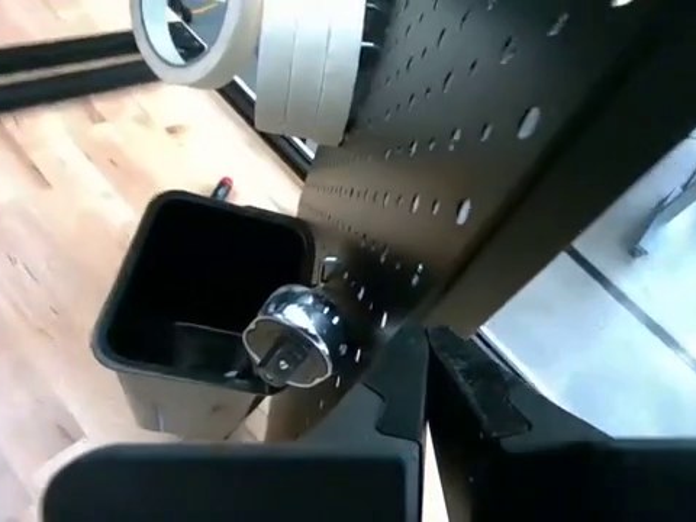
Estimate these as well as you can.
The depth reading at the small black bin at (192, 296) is 335 mm.
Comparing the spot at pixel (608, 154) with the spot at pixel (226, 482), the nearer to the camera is the spot at pixel (226, 482).
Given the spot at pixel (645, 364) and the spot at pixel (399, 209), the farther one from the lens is the spot at pixel (645, 364).
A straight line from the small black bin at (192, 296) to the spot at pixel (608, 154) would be 301 mm long.
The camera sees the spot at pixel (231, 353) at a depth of 378 mm.
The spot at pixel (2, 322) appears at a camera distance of 387 mm.
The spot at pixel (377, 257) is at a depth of 164 mm.
